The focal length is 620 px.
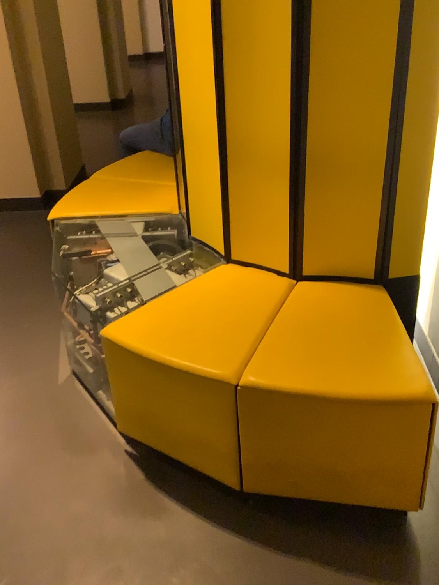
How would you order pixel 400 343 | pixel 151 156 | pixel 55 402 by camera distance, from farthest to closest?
pixel 151 156 → pixel 55 402 → pixel 400 343

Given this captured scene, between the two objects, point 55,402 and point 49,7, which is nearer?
point 55,402

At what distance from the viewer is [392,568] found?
1.74 meters

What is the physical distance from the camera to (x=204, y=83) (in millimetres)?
2118

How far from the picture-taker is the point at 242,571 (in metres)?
1.74

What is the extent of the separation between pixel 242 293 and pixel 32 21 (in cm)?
258

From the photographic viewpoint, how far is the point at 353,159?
1.92 m

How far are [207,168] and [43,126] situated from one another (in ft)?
7.11

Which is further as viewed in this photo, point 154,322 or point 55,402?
point 55,402

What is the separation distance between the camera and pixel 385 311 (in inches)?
76.4

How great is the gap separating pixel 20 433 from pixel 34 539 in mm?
492

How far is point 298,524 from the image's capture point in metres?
1.87

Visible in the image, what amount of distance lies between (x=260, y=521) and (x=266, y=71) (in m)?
1.36

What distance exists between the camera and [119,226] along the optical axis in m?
2.68

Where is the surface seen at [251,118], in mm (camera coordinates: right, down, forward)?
(102, -557, 1968)

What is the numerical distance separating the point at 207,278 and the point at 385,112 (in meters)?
0.79

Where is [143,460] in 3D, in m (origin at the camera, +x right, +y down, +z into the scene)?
(-0.26, 0.57, 2.12)

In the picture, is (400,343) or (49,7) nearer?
(400,343)

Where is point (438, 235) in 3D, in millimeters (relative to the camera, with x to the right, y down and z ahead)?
(804, -211, 2283)

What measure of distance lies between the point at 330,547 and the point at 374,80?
4.44ft

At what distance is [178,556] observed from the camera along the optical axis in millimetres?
1790

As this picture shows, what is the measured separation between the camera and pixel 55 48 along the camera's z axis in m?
3.83

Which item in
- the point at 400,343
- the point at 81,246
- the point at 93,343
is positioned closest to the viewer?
the point at 400,343
